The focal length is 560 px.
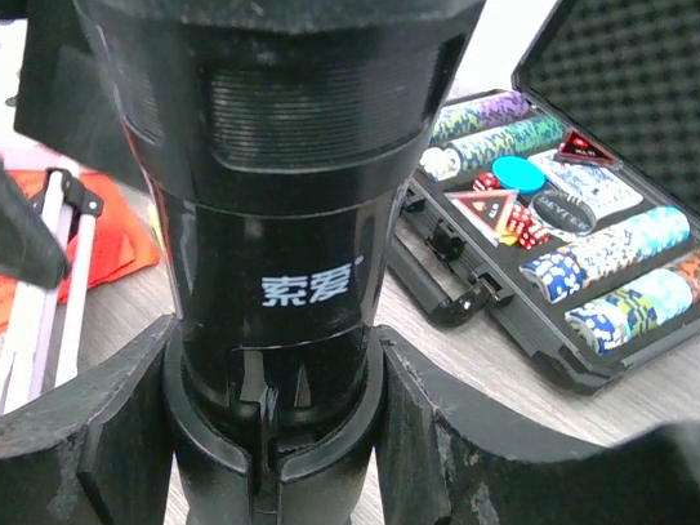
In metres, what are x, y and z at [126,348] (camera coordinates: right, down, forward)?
(-0.046, 0.018, 0.111)

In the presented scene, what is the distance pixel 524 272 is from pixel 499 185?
110 millimetres

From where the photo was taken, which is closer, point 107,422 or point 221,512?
point 107,422

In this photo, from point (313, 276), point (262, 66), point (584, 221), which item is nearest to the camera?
point (262, 66)

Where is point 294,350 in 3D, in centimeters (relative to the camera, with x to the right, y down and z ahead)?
(-1.0, 1.6, 9.8)

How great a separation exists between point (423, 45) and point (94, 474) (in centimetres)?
6.7

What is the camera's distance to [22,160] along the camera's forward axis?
0.56m

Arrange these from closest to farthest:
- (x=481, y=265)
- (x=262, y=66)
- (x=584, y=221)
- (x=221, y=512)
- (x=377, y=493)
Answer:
(x=262, y=66)
(x=221, y=512)
(x=377, y=493)
(x=481, y=265)
(x=584, y=221)

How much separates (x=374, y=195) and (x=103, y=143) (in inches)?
7.91

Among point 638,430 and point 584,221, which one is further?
point 584,221

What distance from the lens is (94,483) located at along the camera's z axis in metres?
0.07

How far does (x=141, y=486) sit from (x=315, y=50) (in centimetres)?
7.8

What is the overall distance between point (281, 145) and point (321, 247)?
20 millimetres

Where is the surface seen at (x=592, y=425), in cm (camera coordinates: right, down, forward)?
(18.9, 12.8, 45.9)

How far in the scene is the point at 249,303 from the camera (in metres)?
0.09

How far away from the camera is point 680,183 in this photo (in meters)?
0.57

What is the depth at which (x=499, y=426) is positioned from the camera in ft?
0.27

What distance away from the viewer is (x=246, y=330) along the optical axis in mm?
94

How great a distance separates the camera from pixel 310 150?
0.07 meters

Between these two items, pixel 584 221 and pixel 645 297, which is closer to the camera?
pixel 645 297

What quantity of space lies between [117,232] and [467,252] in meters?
0.32

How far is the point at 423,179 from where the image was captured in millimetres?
536

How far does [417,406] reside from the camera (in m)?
0.09
